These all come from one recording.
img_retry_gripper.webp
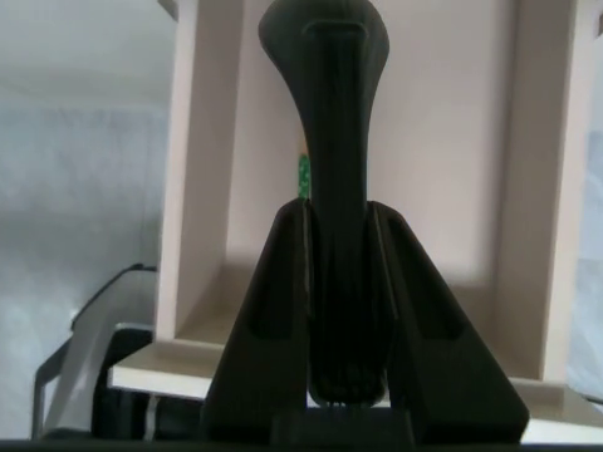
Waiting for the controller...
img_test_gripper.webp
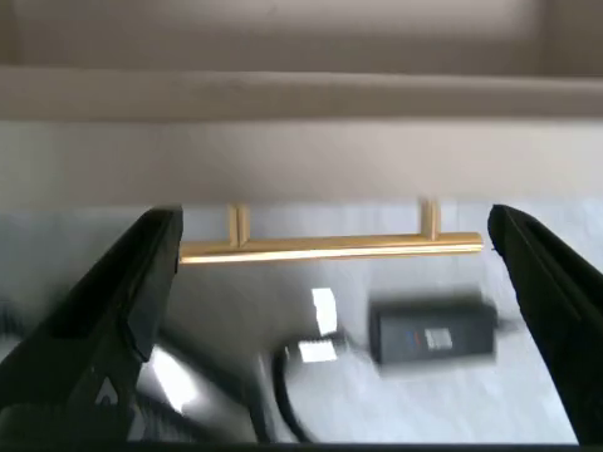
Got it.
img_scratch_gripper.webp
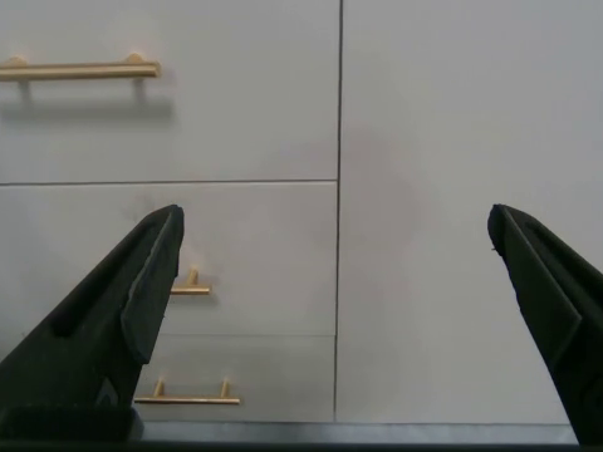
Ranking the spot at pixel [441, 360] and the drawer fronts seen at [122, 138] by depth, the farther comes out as the spot at pixel [441, 360].
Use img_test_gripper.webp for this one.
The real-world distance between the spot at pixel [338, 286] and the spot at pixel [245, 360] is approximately 0.18 m.
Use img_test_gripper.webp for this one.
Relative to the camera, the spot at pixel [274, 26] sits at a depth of 0.26 m.
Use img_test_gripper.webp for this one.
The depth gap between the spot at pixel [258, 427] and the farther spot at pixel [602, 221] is 0.27 m.
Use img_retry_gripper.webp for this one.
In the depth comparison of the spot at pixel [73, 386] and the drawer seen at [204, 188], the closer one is the drawer seen at [204, 188].
